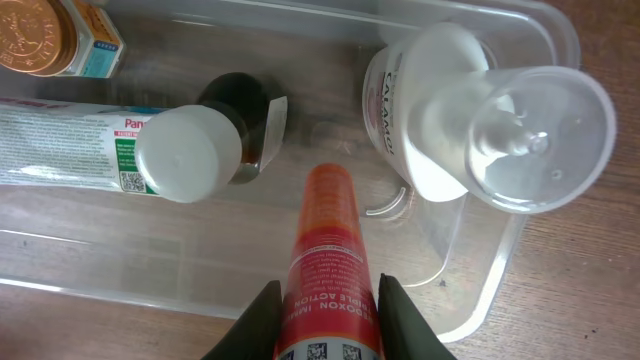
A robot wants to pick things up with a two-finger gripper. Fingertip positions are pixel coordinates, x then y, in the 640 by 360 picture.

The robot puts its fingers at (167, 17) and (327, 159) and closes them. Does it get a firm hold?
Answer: No

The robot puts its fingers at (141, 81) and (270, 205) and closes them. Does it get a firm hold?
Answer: Yes

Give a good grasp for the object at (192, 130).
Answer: [[149, 115], [277, 157]]

